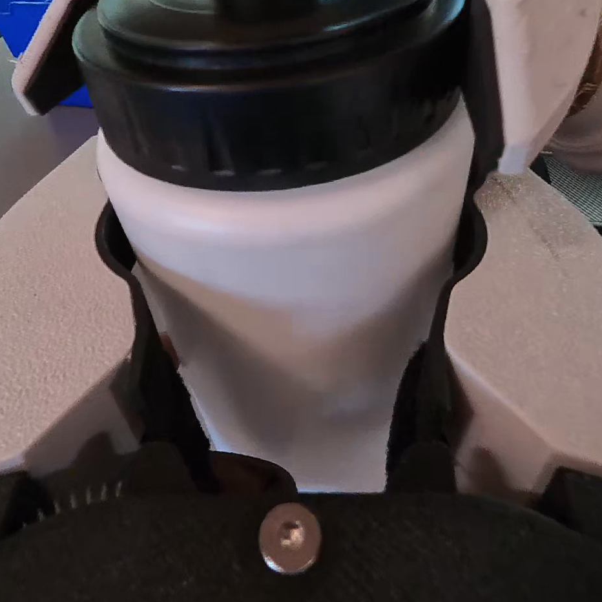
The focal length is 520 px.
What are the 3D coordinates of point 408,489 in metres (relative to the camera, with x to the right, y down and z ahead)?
(0.012, 0.019, 0.063)

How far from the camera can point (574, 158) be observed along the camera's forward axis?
0.972 feet

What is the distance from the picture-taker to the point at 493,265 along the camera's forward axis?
0.285 ft

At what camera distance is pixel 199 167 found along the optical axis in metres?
0.07

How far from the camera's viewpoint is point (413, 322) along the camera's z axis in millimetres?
102

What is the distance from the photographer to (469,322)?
0.08 meters

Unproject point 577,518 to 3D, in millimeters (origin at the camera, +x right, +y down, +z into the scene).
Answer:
(29, 21, 62)

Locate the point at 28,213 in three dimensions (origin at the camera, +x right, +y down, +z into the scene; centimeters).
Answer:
(-5.1, -1.8, 9.6)

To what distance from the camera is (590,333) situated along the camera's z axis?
0.255ft

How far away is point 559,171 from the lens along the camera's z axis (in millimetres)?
451

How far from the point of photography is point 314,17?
0.203ft

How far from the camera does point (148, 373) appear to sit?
0.08 m
